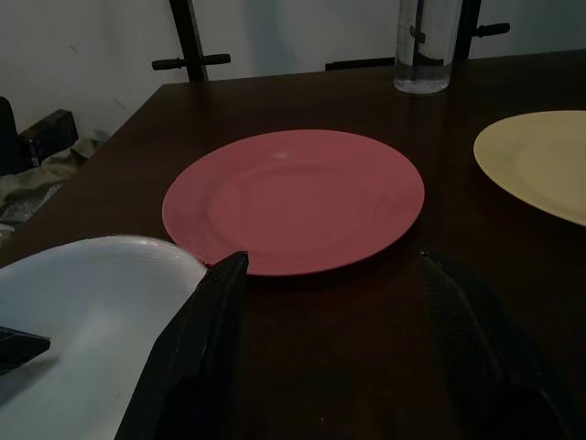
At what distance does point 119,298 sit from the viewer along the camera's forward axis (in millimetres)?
195

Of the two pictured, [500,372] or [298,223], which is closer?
[500,372]

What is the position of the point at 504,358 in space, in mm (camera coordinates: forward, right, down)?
(67, 38, 26)

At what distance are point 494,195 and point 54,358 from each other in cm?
30.0

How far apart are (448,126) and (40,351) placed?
1.266ft

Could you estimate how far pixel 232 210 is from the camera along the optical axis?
0.964 feet

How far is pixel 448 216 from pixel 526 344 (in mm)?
202

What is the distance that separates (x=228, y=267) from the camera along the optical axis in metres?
0.10

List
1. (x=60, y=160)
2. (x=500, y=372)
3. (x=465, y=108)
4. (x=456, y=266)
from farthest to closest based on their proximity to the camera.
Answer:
(x=60, y=160) → (x=465, y=108) → (x=456, y=266) → (x=500, y=372)

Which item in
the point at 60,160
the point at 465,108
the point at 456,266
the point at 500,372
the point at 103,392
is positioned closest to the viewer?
the point at 500,372

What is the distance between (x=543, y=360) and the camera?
6.7cm

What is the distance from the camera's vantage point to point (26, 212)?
849 millimetres

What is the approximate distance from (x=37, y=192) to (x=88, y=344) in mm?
860

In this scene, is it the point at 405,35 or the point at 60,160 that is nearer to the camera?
the point at 405,35

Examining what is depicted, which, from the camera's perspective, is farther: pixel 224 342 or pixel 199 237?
pixel 199 237

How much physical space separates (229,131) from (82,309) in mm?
278

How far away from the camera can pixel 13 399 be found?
0.564 feet

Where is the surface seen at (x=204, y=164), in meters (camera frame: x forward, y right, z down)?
(0.333, -0.081, -0.047)

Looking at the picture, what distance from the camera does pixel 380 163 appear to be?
317mm

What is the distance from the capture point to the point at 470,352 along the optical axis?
0.08 m

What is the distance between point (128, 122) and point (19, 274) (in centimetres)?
35.1

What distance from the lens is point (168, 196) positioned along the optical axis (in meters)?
0.29

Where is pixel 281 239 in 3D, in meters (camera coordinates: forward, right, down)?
(0.258, -0.009, 0.016)
